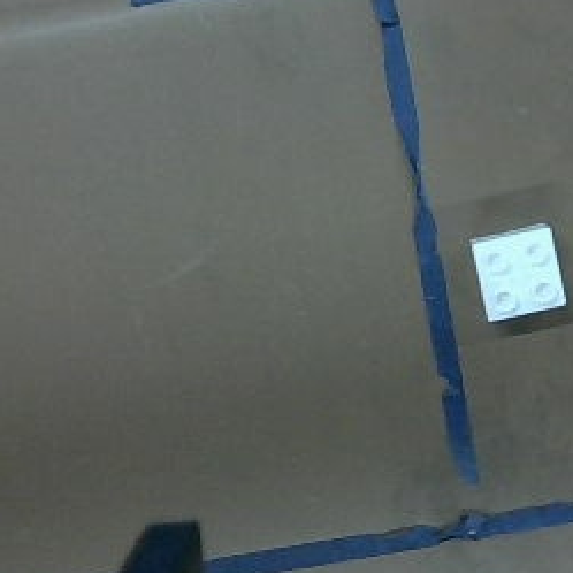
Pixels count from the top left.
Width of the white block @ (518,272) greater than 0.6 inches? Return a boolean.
True

